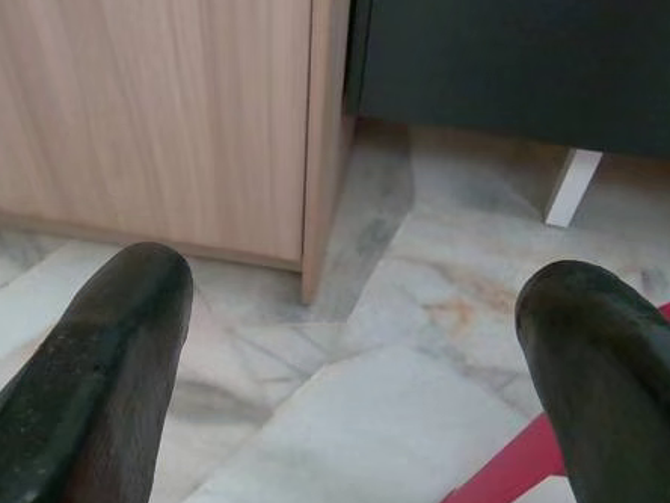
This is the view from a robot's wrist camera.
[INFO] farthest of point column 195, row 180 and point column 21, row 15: Point column 195, row 180.
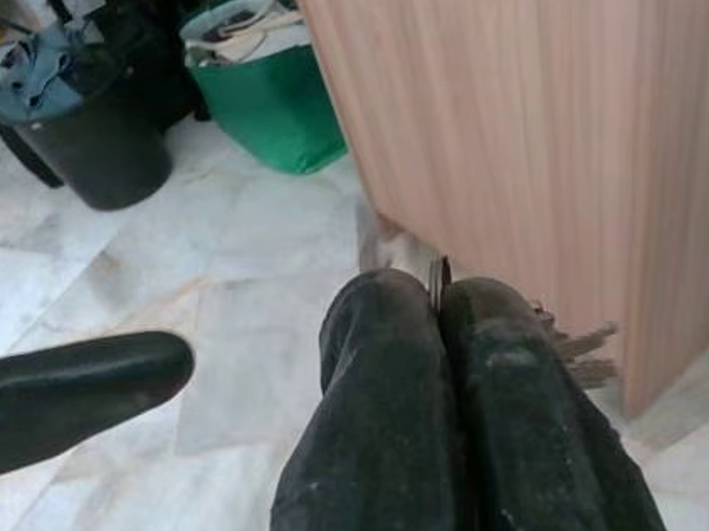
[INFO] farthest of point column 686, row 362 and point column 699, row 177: Point column 686, row 362.
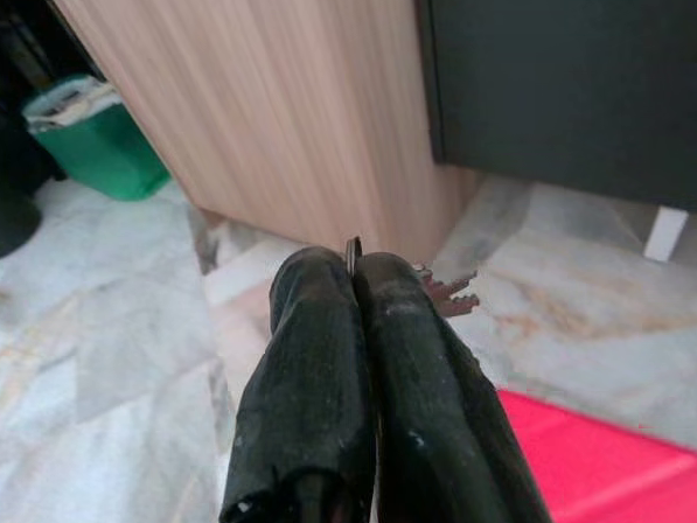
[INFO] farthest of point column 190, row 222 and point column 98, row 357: Point column 190, row 222.
